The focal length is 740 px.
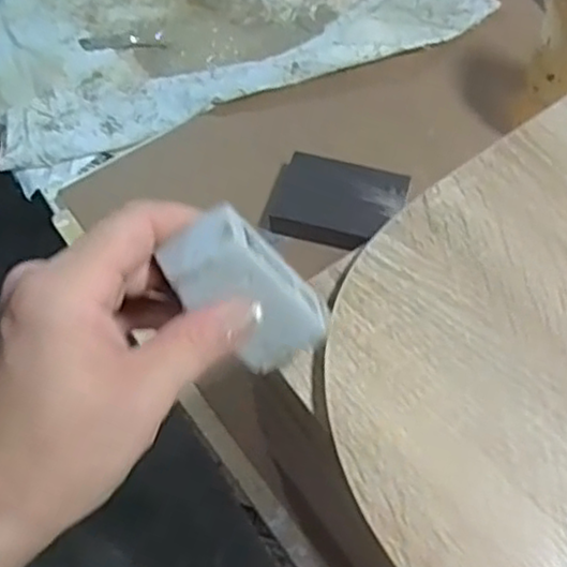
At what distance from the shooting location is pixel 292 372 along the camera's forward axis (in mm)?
329

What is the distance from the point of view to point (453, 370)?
1.019 ft

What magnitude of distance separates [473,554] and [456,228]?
146mm

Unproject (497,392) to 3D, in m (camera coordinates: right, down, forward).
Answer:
(0.089, 0.045, 0.304)

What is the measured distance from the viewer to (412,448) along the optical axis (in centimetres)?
29.4

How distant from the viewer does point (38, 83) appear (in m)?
0.71

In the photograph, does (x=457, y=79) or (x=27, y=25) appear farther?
(x=27, y=25)

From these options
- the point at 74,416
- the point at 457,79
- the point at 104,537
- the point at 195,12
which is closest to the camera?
the point at 74,416

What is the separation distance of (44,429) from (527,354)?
0.638ft

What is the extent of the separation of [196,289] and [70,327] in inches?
1.83

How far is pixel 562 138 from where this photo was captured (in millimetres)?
372

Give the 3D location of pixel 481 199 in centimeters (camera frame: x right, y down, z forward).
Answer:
(9.8, -4.1, 35.6)

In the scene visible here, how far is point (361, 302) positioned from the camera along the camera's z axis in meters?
0.33

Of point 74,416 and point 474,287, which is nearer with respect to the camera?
point 74,416

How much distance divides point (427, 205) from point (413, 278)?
4.3 centimetres

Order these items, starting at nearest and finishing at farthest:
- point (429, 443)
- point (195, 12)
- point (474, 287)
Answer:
point (429, 443)
point (474, 287)
point (195, 12)

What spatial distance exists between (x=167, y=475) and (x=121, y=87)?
846 millimetres

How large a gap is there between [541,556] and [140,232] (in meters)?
0.19

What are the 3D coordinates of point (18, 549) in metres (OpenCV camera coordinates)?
(-0.085, 0.085, 0.245)

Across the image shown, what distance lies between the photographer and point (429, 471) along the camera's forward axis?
0.29 m

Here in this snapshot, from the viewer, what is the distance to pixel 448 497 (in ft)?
0.93

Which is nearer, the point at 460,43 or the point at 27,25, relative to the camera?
the point at 460,43

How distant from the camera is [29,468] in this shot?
238mm
